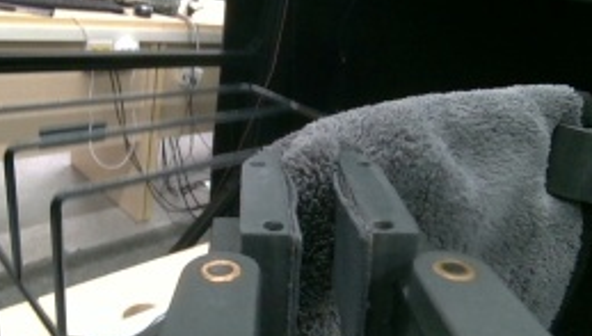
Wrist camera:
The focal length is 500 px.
Need the farther of the towel @ column 456, row 174 and the spot at pixel column 579, row 113 from the camera.
The spot at pixel column 579, row 113

How far away from the viewer does the spot at pixel column 195, row 17 sit? Round it.
~174 cm

Distance to the spot at pixel column 371, row 44 exceeds distance to the spot at pixel column 323, row 165 by how much? Round it.
~135 cm

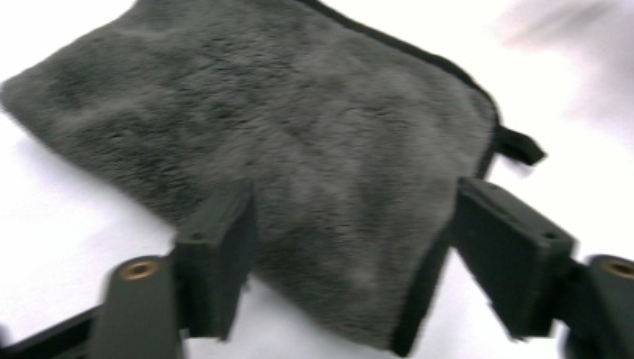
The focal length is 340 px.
Need the farther of the spot at pixel column 247, row 13 and the folded dark grey microfibre cloth @ column 284, row 150 from the camera.
The spot at pixel column 247, row 13

How far away from the viewer does the spot at pixel column 284, row 28 sit? Round it.
~19 cm

Distance to the spot at pixel column 626, row 184 exceeds distance to the spot at pixel column 330, row 184 by how much? Round it.
~4 cm

